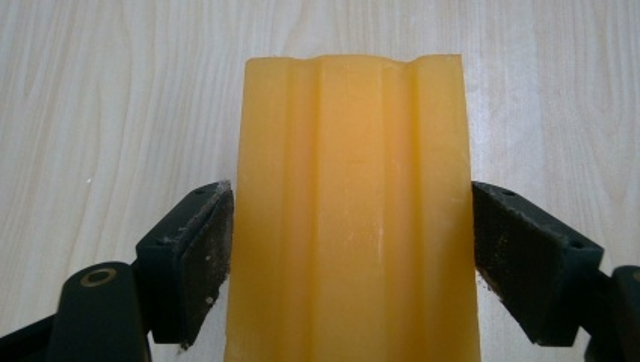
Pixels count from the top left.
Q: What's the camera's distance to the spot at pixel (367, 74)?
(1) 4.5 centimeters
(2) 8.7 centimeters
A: (2)
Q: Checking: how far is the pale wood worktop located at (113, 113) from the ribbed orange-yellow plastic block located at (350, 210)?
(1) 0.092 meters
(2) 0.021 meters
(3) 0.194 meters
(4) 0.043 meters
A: (3)
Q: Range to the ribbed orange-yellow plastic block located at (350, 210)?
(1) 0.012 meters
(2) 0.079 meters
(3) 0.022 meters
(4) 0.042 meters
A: (2)
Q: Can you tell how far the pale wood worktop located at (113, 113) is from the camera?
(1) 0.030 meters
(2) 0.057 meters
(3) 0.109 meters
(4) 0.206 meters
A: (4)
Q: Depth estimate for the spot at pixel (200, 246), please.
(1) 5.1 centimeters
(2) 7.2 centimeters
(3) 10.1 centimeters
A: (2)
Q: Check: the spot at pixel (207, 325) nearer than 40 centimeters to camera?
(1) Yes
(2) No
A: (1)
